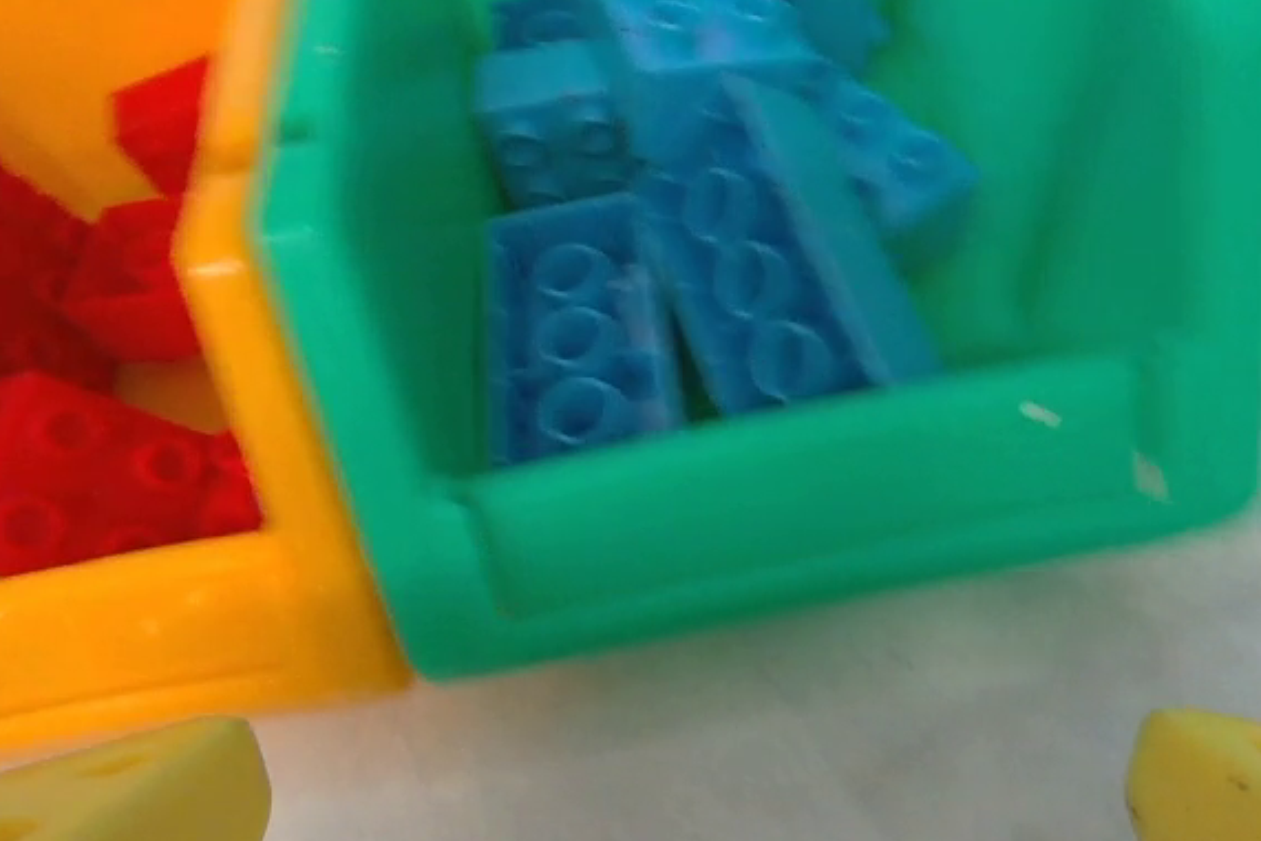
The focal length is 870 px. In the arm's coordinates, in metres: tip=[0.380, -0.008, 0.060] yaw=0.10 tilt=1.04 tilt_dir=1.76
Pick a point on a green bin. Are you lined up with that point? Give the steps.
Green bin: pixel (824, 530)
Going straight down, the gripper lands at: (742, 831)
Gap right in the picture ≈ 0.016 m
Gap up in the picture ≈ 0.033 m
Picture right, in the arm's axes = (cos(yaw), sin(yaw)) = (cos(0.10), sin(0.10)) = (0.995, 0.100)
Picture up, in the arm's axes = (-sin(yaw), cos(yaw)) = (-0.100, 0.995)
Move = gap right * picture right + gap up * picture up = 0.016 * (0.995, 0.100) + 0.033 * (-0.100, 0.995) = (0.013, 0.034) m
New position = tip + move = (0.380, -0.008) + (0.013, 0.034) = (0.393, 0.026) m
Length of the move = sqrt(0.013^2 + 0.034^2) = 0.036 m
Lined up (within 0.02 m)? 0.036 >= 0.02, so no
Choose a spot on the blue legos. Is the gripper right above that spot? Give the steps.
Blue legos: pixel (692, 277)
Going straight down, the gripper lands at: (742, 831)
Gap right in the picture ≈ -0.002 m
Gap up in the picture ≈ 0.089 m
Picture right, in the arm's axes = (cos(yaw), sin(yaw)) = (cos(0.10), sin(0.10)) = (0.995, 0.100)
Picture up, in the arm's axes = (-sin(yaw), cos(yaw)) = (-0.100, 0.995)
Move = gap right * picture right + gap up * picture up = -0.002 * (0.995, 0.100) + 0.089 * (-0.100, 0.995) = (-0.011, 0.088) m
New position = tip + move = (0.380, -0.008) + (-0.011, 0.088) = (0.369, 0.080) m
Length of the move = sqrt((-0.011)^2 + 0.088^2) = 0.089 m
Lined up (within 0.02 m)? 0.089 >= 0.02, so no
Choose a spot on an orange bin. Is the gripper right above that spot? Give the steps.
Orange bin: pixel (184, 641)
Going straight down, the gripper lands at: (742, 831)
Gap right in the picture ≈ -0.075 m
Gap up in the picture ≈ 0.022 m
Picture right, in the arm's axes = (cos(yaw), sin(yaw)) = (cos(0.10), sin(0.10)) = (0.995, 0.100)
Picture up, in the arm's axes = (-sin(yaw), cos(yaw)) = (-0.100, 0.995)
Move = gap right * picture right + gap up * picture up = -0.075 * (0.995, 0.100) + 0.022 * (-0.100, 0.995) = (-0.077, 0.014) m
New position = tip + move = (0.380, -0.008) + (-0.077, 0.014) = (0.303, 0.006) m
Length of the move = sqrt((-0.077)^2 + 0.014^2) = 0.078 m
Lined up (within 0.02 m)? 0.078 >= 0.02, so no
